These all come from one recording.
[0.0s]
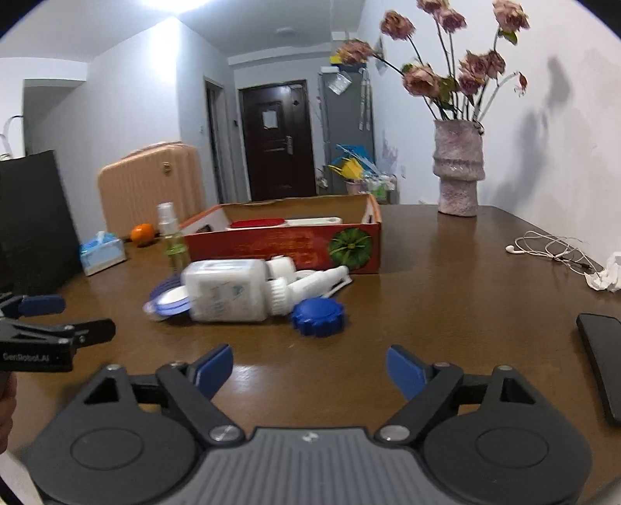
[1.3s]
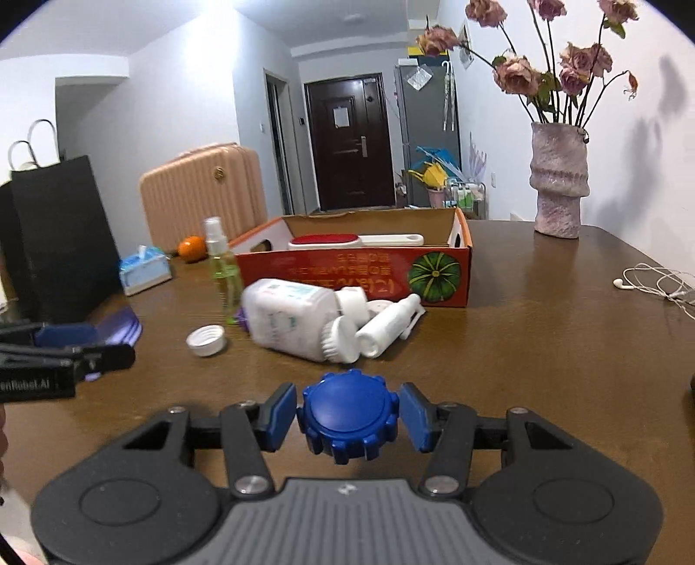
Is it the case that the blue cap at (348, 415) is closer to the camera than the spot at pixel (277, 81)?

Yep.

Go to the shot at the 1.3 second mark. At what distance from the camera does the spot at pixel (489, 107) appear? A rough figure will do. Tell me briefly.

1.50 m, roughly.

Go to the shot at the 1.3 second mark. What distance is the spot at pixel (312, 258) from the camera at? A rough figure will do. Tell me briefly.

I'd estimate 0.36 m.

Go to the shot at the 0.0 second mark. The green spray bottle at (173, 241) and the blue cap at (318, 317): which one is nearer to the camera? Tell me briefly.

The blue cap, I think.

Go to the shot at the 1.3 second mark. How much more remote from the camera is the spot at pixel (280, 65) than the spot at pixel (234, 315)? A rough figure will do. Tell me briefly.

Close to 2.79 m.

